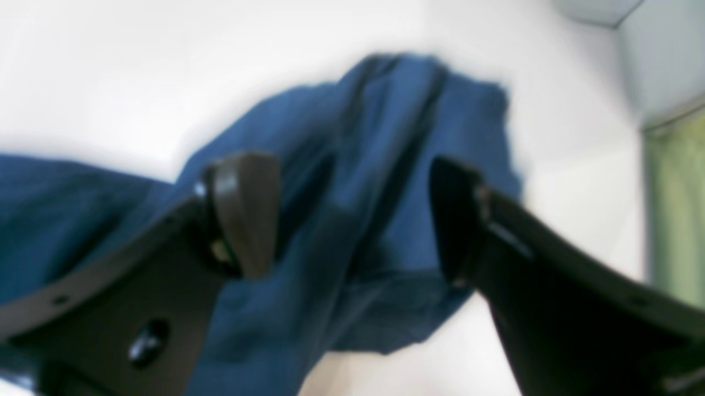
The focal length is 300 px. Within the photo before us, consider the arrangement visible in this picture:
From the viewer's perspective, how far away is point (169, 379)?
6.7cm

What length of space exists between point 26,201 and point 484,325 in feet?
0.97

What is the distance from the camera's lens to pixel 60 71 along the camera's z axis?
0.21m

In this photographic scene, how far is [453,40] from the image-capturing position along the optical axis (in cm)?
25.1

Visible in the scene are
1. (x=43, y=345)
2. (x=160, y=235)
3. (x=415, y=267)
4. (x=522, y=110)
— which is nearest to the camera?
(x=43, y=345)

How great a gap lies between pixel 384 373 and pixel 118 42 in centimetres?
29.5

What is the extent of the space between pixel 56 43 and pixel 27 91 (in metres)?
0.04

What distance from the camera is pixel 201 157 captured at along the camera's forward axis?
0.20 metres

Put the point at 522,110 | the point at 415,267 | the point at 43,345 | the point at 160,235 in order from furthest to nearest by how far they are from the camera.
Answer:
the point at 522,110 → the point at 415,267 → the point at 160,235 → the point at 43,345

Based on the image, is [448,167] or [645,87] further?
[645,87]

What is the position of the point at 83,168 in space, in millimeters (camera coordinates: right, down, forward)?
(-169, -19, 187)

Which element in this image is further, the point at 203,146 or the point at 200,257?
the point at 203,146

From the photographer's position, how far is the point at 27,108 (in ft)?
0.65

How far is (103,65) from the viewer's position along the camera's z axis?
213mm

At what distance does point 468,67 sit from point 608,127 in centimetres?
12.5

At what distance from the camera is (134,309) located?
0.191 ft

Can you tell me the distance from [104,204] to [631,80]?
1.269ft

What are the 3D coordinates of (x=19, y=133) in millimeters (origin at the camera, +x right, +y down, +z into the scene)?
(-220, -43, 195)

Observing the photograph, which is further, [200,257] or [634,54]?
[634,54]

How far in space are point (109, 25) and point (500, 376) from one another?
36.7 centimetres

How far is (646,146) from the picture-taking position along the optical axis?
0.24 metres

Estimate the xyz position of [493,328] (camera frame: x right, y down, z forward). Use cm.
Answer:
(9.2, 8.6, 19.9)

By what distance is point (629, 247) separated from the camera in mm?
221
